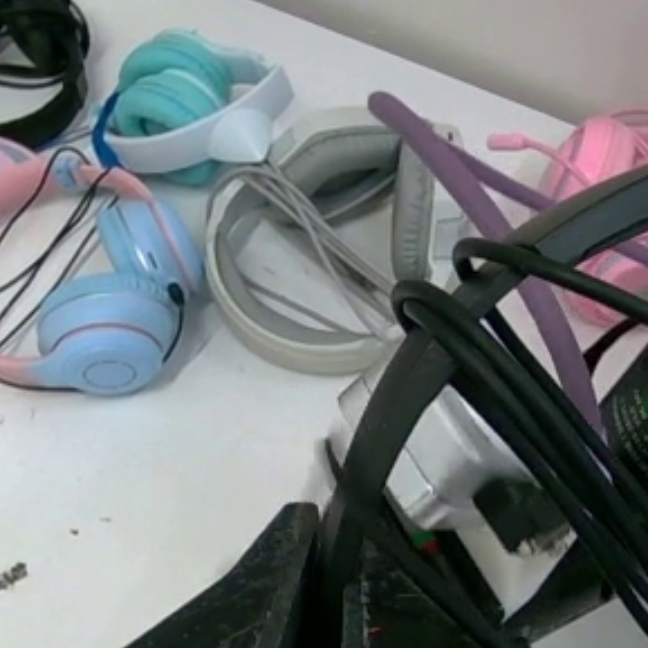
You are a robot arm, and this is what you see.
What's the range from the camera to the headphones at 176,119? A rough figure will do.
0.63 m.

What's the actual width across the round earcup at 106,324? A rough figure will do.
0.08 m.

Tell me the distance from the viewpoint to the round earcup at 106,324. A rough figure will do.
0.54 m.

